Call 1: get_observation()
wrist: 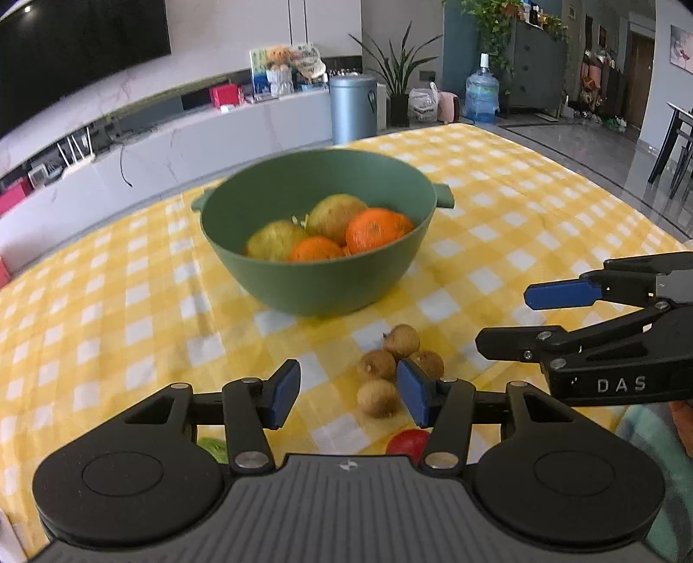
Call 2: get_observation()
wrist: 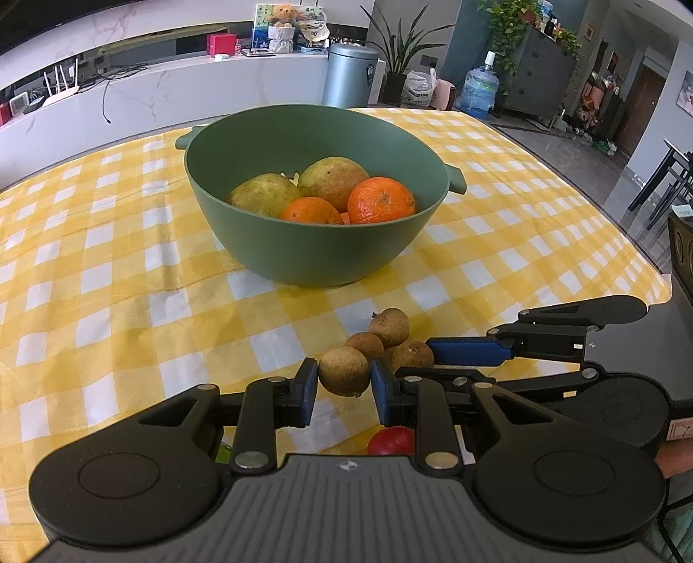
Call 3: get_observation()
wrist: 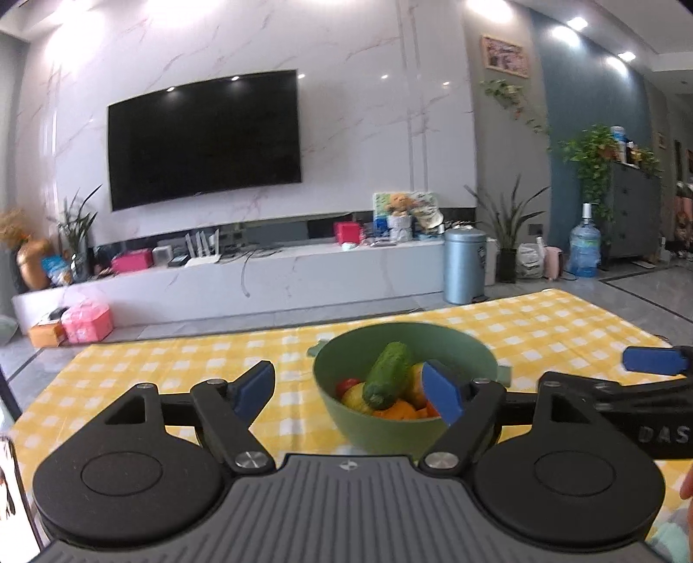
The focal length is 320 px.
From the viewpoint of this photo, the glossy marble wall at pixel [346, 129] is 70.0 inches away.
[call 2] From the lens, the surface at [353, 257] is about 7.3 inches away.
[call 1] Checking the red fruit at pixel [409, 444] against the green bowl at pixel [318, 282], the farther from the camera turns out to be the green bowl.
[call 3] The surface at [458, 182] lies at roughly 79.3 inches from the camera.
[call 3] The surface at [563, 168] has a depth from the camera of 82.8 inches.
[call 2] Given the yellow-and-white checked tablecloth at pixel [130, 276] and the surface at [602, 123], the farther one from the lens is the surface at [602, 123].
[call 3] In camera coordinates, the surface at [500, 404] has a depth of 3.4 inches.
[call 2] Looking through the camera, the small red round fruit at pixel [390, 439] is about 6.0 inches away.
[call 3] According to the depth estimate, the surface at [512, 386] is 15.0 inches from the camera.
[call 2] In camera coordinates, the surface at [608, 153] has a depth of 139.5 inches.
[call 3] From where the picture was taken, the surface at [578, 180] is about 85.0 inches away.
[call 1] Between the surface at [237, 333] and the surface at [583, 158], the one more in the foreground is the surface at [237, 333].
